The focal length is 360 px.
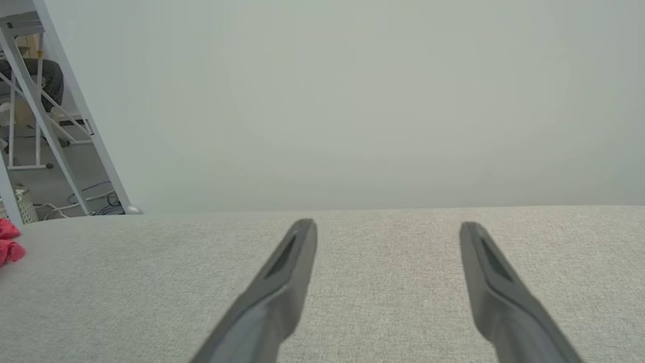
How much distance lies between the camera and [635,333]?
0.238m

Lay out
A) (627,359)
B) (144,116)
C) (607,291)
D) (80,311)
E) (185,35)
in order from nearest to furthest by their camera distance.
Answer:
1. (627,359)
2. (607,291)
3. (80,311)
4. (185,35)
5. (144,116)

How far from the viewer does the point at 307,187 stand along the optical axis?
2.517 feet

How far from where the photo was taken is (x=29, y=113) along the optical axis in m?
2.514

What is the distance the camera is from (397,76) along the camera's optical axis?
617 mm

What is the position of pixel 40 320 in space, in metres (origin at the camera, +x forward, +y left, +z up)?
(0.375, 0.272, -0.135)

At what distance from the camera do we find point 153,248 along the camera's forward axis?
18.55 inches

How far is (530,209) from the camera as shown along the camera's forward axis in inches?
17.22

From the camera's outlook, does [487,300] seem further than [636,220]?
No

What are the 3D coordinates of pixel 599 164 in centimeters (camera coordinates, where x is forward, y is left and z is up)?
(58.3, -49.9, 3.1)

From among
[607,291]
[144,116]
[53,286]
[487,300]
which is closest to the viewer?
[487,300]

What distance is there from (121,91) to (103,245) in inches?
16.07

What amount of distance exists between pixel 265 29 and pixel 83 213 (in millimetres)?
1338

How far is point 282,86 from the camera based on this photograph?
684mm

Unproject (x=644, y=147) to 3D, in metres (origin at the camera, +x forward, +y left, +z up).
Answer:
(0.549, -0.560, 0.062)

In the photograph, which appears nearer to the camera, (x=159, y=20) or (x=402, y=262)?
(x=402, y=262)

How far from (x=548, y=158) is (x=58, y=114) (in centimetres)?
322.4

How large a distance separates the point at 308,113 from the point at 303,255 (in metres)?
0.615

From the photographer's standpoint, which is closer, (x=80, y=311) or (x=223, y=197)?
(x=80, y=311)

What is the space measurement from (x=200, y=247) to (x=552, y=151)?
1.932ft

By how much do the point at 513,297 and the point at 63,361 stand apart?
1.240 feet

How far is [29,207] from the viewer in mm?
1430

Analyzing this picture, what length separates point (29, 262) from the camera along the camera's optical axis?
490 mm
